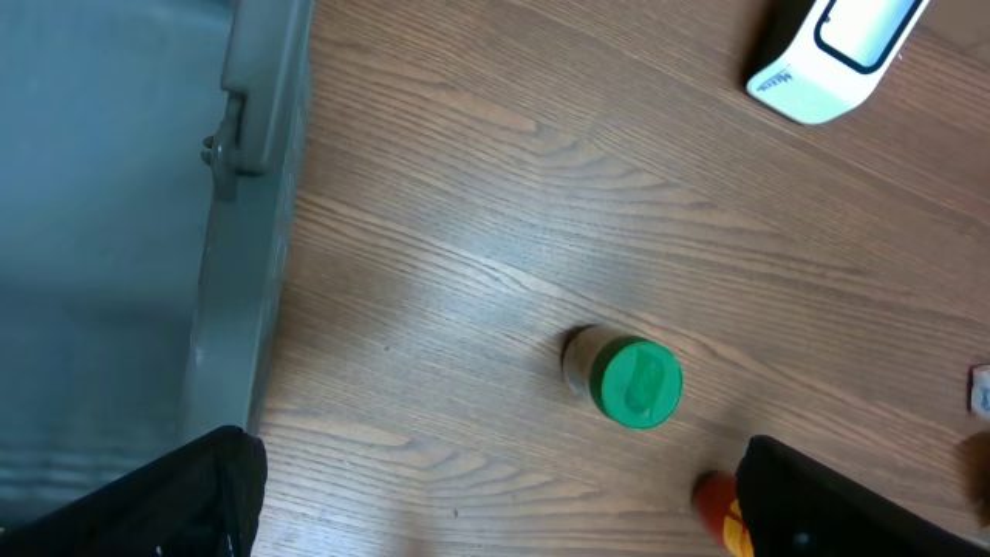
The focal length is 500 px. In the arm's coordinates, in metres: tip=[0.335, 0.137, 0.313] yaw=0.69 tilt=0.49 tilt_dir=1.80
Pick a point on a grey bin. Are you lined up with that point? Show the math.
Grey bin: at (146, 231)
Going straight down, the gripper lands at: (405, 310)
Gap right in the picture ≈ -0.185 m
Gap up in the picture ≈ 0.058 m
Picture right, in the arm's axes = (cos(yaw), sin(yaw)) = (cos(0.69), sin(0.69)) = (0.771, 0.637)
Picture up, in the arm's axes = (-sin(yaw), cos(yaw)) = (-0.637, 0.771)
Move = gap right × picture right + gap up × picture up = -0.185 × (0.771, 0.637) + 0.058 × (-0.637, 0.771) = (-0.180, -0.073) m
Target = tip + move = (0.335, 0.137) + (-0.180, -0.073) = (0.155, 0.064) m
Length of the move = √((-0.180)² + (-0.073)²) = 0.194 m
Lined up (within 0.02 m)? 0.194 ≥ 0.02, so no
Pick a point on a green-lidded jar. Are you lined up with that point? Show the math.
Green-lidded jar: at (624, 373)
Going straight down, the gripper lands at: (405, 310)
Gap right in the picture ≈ 0.151 m
Gap up in the picture ≈ -0.040 m
Picture right, in the arm's axes = (cos(yaw), sin(yaw)) = (cos(0.69), sin(0.69)) = (0.771, 0.637)
Picture up, in the arm's axes = (-sin(yaw), cos(yaw)) = (-0.637, 0.771)
Move = gap right × picture right + gap up × picture up = 0.151 × (0.771, 0.637) + (-0.040) × (-0.637, 0.771) = (0.142, 0.065) m
Target = tip + move = (0.335, 0.137) + (0.142, 0.065) = (0.477, 0.202) m
Length of the move = √(0.142² + 0.065²) = 0.156 m
Lined up (within 0.02 m)? 0.156 ≥ 0.02, so no
